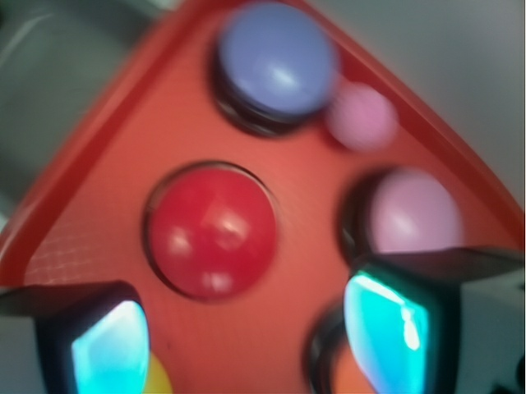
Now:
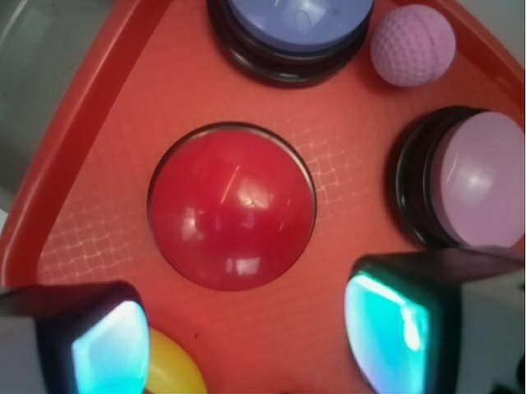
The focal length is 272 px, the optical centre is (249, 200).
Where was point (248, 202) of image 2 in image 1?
[229, 225]
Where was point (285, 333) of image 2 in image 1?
[247, 345]
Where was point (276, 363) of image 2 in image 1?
[237, 373]
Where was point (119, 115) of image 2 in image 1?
[124, 144]
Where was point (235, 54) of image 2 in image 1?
[226, 108]
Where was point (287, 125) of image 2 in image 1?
[262, 168]
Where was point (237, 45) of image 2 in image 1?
[230, 103]
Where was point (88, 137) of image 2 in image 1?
[94, 159]
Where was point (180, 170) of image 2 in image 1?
[176, 195]
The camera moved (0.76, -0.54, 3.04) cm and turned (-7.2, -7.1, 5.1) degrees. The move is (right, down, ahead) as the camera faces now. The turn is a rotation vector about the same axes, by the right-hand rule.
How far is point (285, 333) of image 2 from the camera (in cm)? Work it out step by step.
In image 1: (247, 345)
Lens distortion: small
Corrected for the turn = (247, 345) rotated by (7.2, 7.1, -5.1) degrees = (291, 303)
Parallax in y = 303 − 333 = -30 px
Pixels from centre = 303 − 200 = 103 px
Depth = (focal length × move down − pixels from centre × move ahead) / parallax = (272 × (-0.54) − 103 × 3.04) / (-30) = (-146.88 − 313.12) / (-30) = -460 / (-30) = 15.3 cm
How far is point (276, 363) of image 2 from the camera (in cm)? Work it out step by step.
In image 1: (237, 373)
Lens distortion: small
Corrected for the turn = (237, 373) rotated by (7.2, 7.1, -5.1) degrees = (283, 328)
Parallax in y = 328 − 363 = -35 px
Pixels from centre = 328 − 200 = 128 px
Depth = (focal length × move down − pixels from centre × move ahead) / parallax = (272 × (-0.54) − 128 × 3.04) / (-35) = (-146.88 − 389.12) / (-35) = -536 / (-35) = 15.3 cm
